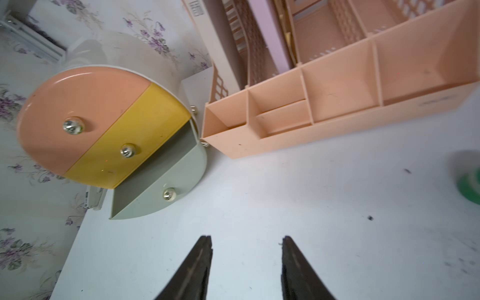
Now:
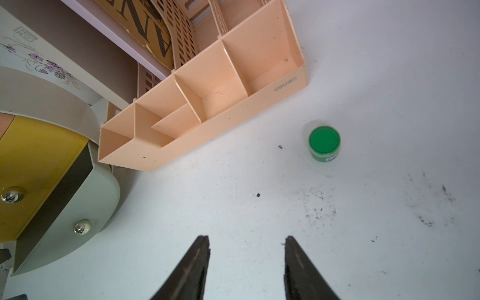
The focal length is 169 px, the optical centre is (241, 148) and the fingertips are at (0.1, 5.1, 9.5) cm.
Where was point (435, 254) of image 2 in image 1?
out of view
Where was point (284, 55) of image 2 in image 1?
[427, 67]
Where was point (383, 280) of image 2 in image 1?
out of view
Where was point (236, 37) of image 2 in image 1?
[389, 37]
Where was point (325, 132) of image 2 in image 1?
out of view
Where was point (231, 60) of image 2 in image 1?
[377, 63]
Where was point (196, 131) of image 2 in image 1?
[302, 130]
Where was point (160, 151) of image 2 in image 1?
[257, 142]
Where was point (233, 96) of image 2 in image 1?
[353, 102]
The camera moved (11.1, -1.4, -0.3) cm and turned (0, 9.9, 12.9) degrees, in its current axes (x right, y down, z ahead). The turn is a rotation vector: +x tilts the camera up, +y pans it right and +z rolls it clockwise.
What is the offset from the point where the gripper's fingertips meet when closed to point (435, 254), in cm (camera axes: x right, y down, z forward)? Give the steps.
Same point in image 1: out of view, so can't triangulate
Estimated depth ~ 15.1 cm
Right of the camera ~ 17.5 cm
Down from the camera ~ 8.9 cm
From the fingertips = (right, down, depth) - fingertips = (17.5, 8.9, 15.1) - (0.1, 5.1, 9.5) = (17.4, 3.8, 5.6) cm
If I closed now, would that point be between the fingertips? no
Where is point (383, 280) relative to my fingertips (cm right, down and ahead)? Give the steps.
Same point in image 1: out of view, so can't triangulate
Estimated depth ~ 16.0 cm
Right of the camera ~ 13.5 cm
Down from the camera ~ 11.7 cm
From the fingertips = (right, down, depth) - fingertips = (13.5, 11.7, 16.0) - (0.1, 5.1, 9.5) = (13.4, 6.6, 6.5) cm
If I closed now, would that point be between the fingertips? no
